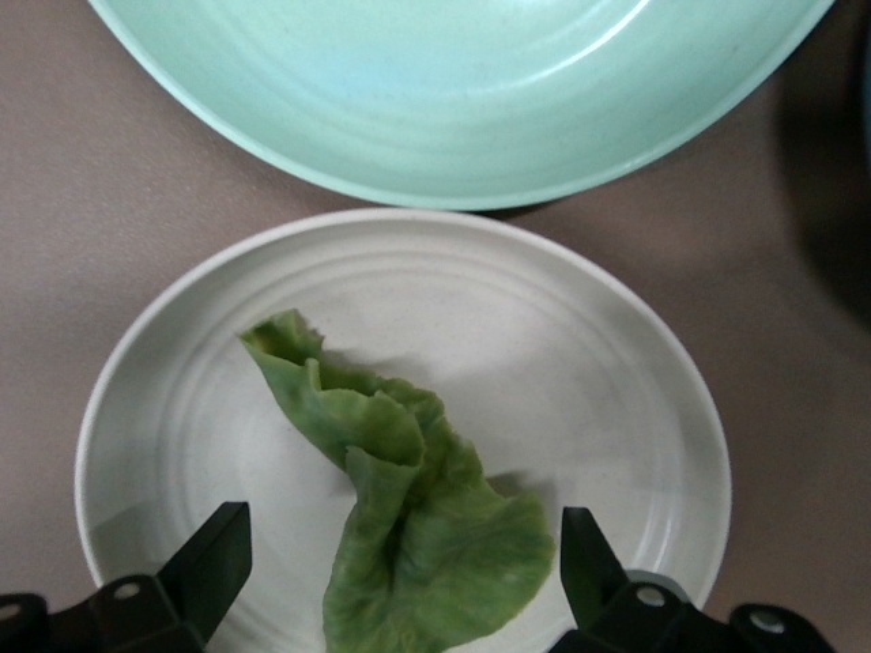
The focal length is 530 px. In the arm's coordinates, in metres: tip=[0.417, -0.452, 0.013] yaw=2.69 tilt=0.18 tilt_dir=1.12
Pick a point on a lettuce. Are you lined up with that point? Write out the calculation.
Lettuce: pixel (400, 517)
Where the gripper would land: (406, 531)
Error right in the picture ~ -0.001 m
Error up in the picture ~ 0.007 m
Picture right, in the arm's axes = (cos(yaw), sin(yaw)) = (cos(2.69), sin(2.69)) = (-0.900, 0.436)
Picture up, in the arm's axes = (-sin(yaw), cos(yaw)) = (-0.436, -0.900)
Move = error right * picture right + error up * picture up = -0.001 * (-0.900, 0.436) + 0.007 * (-0.436, -0.900) = (-0.002, -0.007) m
Goal = tip + move = (0.417, -0.452) + (-0.002, -0.007) = (0.415, -0.459) m
Distance to move = sqrt((-0.002)**2 + (-0.007)**2) = 0.007 m
Lined up (within 0.02 m)? 0.007 < 0.02, so yes
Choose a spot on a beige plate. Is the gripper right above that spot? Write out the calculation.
Beige plate: pixel (599, 367)
Where the gripper would land: (406, 531)
Error right in the picture ~ 0.060 m
Error up in the picture ~ 0.049 m
Picture right, in the arm's axes = (cos(yaw), sin(yaw)) = (cos(2.69), sin(2.69)) = (-0.900, 0.436)
Picture up, in the arm's axes = (-sin(yaw), cos(yaw)) = (-0.436, -0.900)
Move = error right * picture right + error up * picture up = 0.060 * (-0.900, 0.436) + 0.049 * (-0.436, -0.900) = (-0.075, -0.018) m
Goal = tip + move = (0.417, -0.452) + (-0.075, -0.018) = (0.342, -0.470) m
Distance to move = sqrt((-0.075)**2 + (-0.018)**2) = 0.077 m
Lined up (within 0.02 m)? 0.077 >= 0.02, so no
